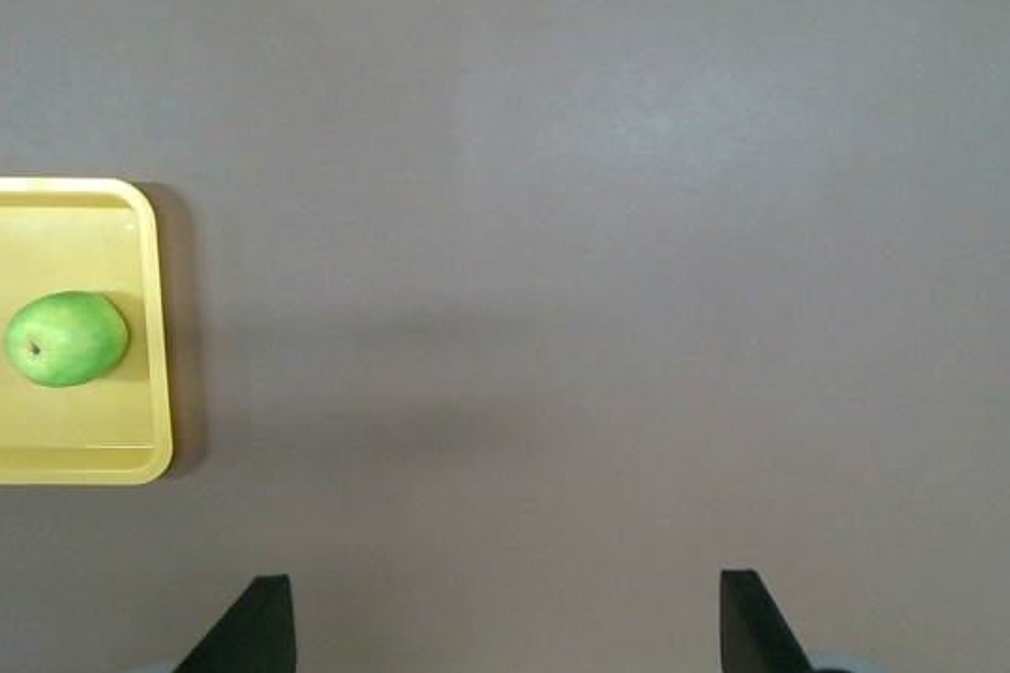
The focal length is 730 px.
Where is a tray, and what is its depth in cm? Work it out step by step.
Position in the image: (32, 239)
Endpoints: (61, 179), (61, 482)
Size in pixels = 482 - 179 = 303 px
True size ≈ 26.2 cm
Distance = focal length · true size / size in pixels = 730 · 26.2 / 303 = 63.1 cm
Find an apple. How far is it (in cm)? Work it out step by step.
Position in the image: (66, 338)
Endpoints: (51, 294), (80, 383)
Size in pixels = √((80 - 51)² + (383 - 294)²) = 94 px
True size ≈ 7.6 cm
Distance = focal length · true size / size in pixels = 730 · 7.6 / 94 = 59.0 cm
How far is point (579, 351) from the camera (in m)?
0.644
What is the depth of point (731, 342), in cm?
64.4
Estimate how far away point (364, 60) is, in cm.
60.3
